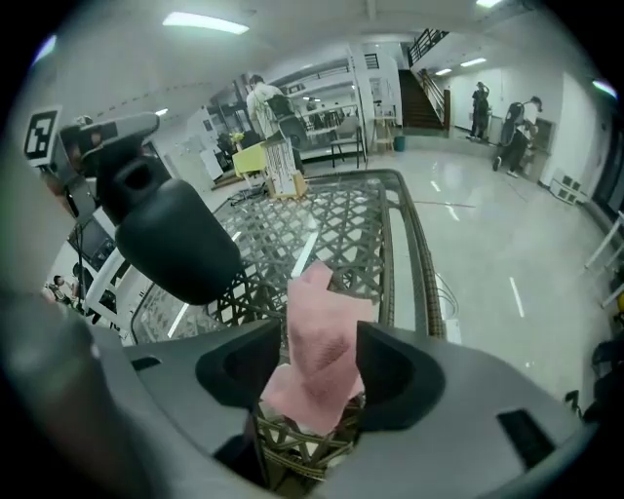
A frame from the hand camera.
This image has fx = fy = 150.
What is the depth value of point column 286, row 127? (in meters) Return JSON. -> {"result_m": 1.49}
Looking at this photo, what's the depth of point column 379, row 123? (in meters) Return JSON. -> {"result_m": 2.04}
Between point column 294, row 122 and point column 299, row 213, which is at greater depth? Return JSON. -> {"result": "point column 294, row 122"}
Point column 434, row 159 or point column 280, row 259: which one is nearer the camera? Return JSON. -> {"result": "point column 280, row 259"}
